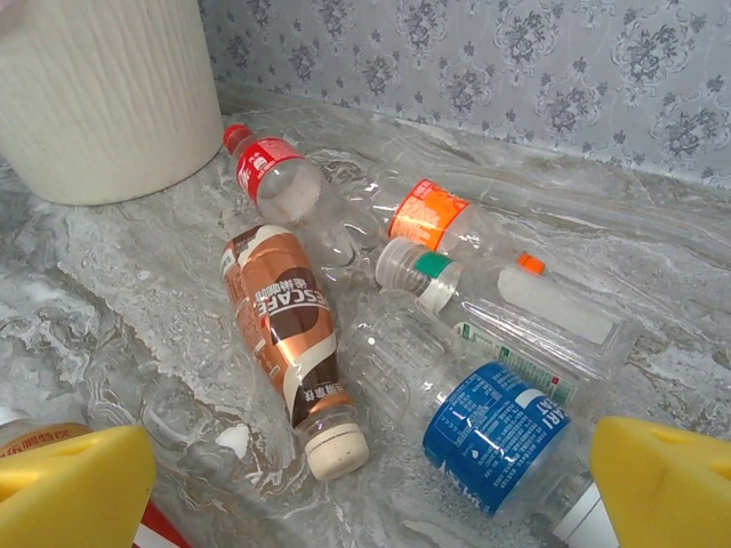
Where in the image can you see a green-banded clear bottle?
(514, 307)

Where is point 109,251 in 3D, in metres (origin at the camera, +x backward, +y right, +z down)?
(-0.394, -0.230, -0.020)

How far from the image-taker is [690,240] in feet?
1.21

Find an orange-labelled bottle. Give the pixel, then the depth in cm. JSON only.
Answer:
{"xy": [440, 215], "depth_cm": 32.7}

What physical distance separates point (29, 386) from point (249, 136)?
259 mm

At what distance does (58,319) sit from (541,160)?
46.5 cm

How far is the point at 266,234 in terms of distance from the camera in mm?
298

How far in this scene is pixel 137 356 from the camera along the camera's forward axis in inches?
12.29

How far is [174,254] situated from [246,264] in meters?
0.14

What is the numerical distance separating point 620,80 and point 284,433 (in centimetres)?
44.3

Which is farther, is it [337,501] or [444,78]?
[444,78]

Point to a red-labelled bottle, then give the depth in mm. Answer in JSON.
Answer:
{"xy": [268, 160], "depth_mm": 373}

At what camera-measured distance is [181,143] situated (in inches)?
17.66

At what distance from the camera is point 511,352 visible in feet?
0.83

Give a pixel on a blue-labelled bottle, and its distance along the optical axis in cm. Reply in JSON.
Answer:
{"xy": [495, 432], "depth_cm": 19.9}

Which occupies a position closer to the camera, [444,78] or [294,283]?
[294,283]

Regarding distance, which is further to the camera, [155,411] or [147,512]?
[155,411]

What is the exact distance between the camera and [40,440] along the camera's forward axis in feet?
0.68

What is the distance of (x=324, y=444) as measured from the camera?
22.9 centimetres

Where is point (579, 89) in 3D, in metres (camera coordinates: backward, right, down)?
(-0.454, 0.218, -0.190)

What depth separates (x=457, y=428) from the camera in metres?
0.21
